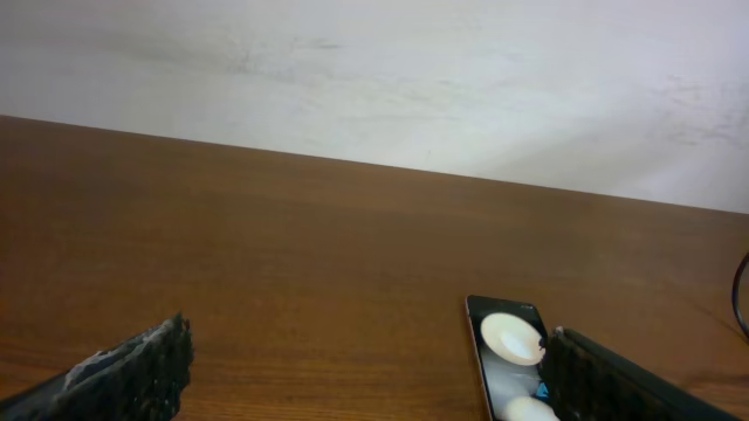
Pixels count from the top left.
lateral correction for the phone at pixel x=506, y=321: right
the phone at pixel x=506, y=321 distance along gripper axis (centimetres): 19.5
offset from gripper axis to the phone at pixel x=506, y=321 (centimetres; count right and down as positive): 11.9, 16.8
